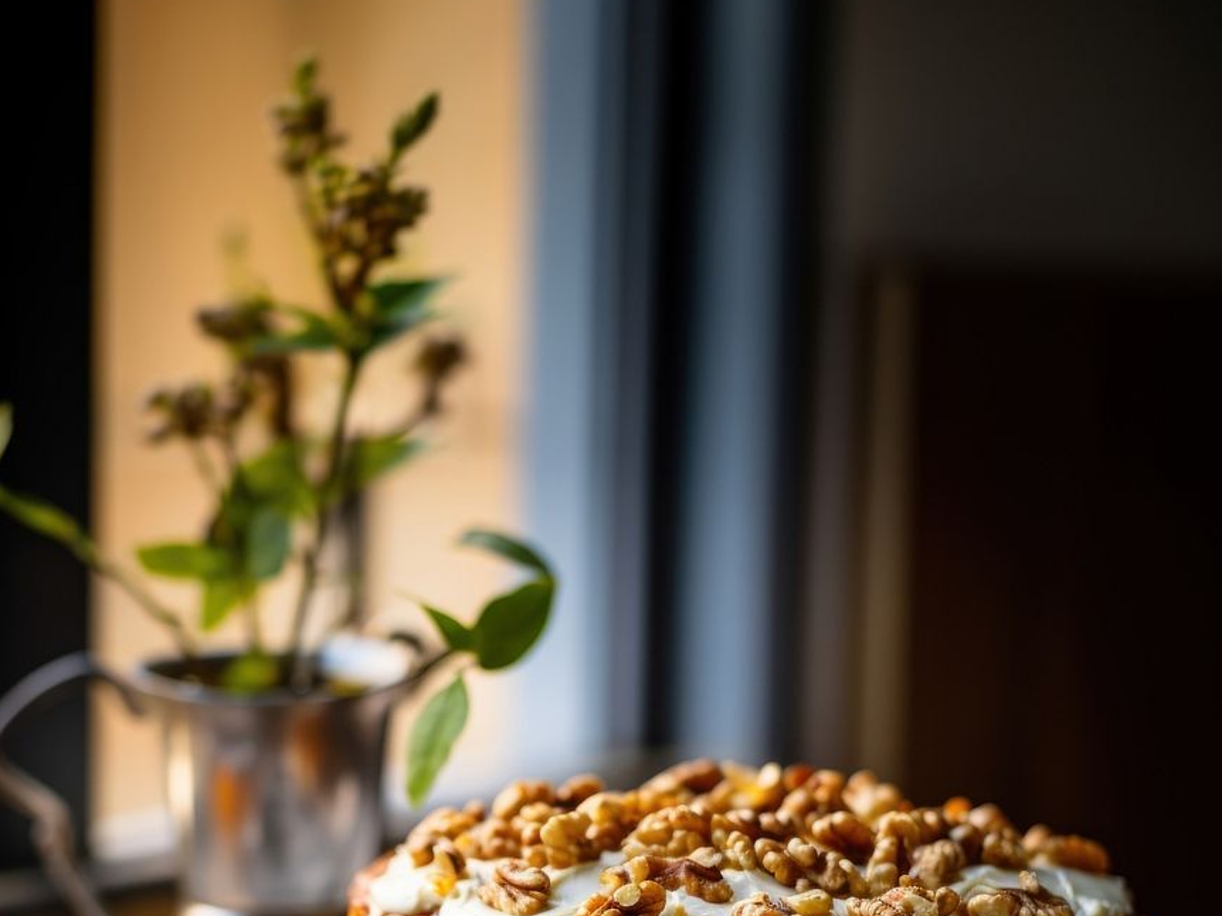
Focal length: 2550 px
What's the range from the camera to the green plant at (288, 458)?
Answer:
Depth: 0.816 m.
